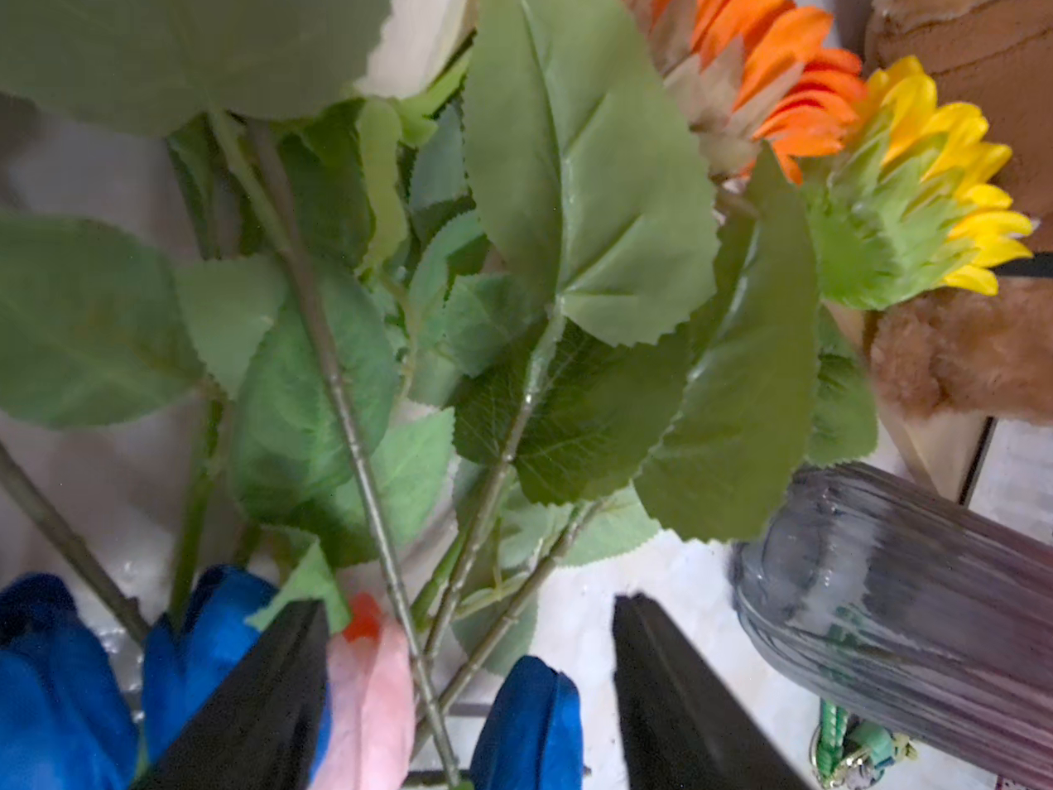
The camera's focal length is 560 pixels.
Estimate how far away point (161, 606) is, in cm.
14.2
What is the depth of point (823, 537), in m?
0.245
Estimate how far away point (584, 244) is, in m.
0.144
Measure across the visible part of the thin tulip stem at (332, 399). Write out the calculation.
Real size ≈ 14.7 cm
Endpoints: (250, 123), (430, 728)
Size in the image = √((430 − 250)² + (728 − 123)²) = 631 px
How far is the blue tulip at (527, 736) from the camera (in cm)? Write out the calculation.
Real size ≈ 3.1 cm
Endpoints: (479, 736), (582, 736)
Size in the image = 582 − 479 = 103 px
Distance = focal length × real size ÷ size in the image = 560 × 3.1 ÷ 103 = 16.9 cm
